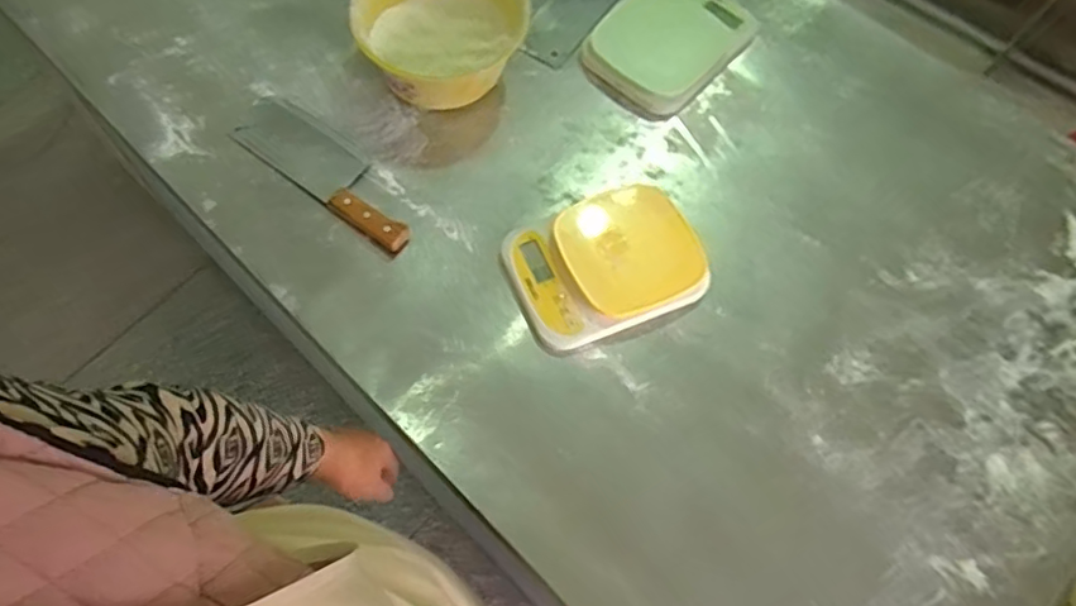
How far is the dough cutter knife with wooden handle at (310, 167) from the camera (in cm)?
83.5
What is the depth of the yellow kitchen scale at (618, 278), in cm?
76.6
